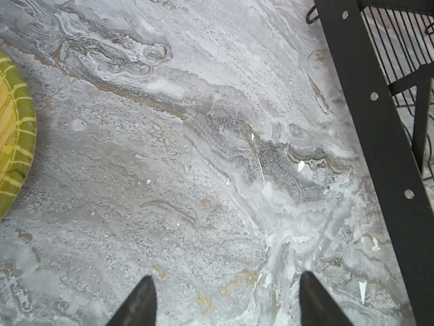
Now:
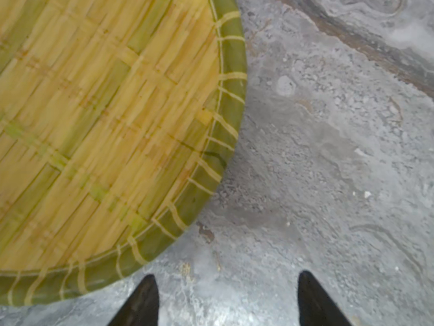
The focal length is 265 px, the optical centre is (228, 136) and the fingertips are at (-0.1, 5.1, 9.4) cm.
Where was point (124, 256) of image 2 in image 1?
out of view
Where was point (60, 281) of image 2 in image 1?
out of view
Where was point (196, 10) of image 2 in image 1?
out of view
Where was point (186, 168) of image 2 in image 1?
out of view
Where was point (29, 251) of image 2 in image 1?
out of view
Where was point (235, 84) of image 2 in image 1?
[26, 124]
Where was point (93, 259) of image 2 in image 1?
out of view
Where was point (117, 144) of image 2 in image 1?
out of view
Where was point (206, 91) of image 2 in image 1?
[7, 133]
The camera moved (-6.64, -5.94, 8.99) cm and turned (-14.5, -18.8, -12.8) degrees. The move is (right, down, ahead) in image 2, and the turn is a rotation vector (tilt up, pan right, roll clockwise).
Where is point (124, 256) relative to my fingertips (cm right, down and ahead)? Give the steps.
Match in image 1: out of view, so can't triangulate
Depth ≈ 11.0 cm
Right of the camera ≈ -4.3 cm
Down from the camera ≈ 4.6 cm
From the fingertips = (right, down, depth) - fingertips = (-4.3, 4.6, 11.0) - (-0.1, 5.1, 9.4) = (-4.2, -0.5, 1.6) cm
Between the fingers? no
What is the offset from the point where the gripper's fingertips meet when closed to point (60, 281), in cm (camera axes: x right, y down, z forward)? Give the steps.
Match in image 1: out of view, so can't triangulate
Depth ≈ 10.7 cm
Right of the camera ≈ -6.8 cm
Down from the camera ≈ 5.4 cm
From the fingertips = (right, down, depth) - fingertips = (-6.8, 5.4, 10.7) - (-0.1, 5.1, 9.4) = (-6.7, 0.3, 1.3) cm
Between the fingers? no
